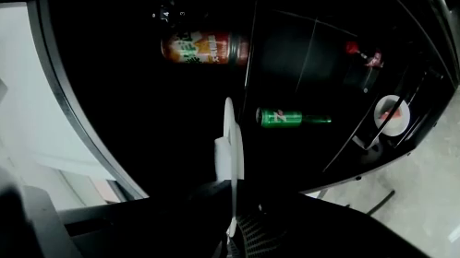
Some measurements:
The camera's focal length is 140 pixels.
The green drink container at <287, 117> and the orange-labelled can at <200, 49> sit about 0.25 m from each other.
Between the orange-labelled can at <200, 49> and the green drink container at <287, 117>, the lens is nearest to the orange-labelled can.
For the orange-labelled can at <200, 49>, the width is 0.05 m.
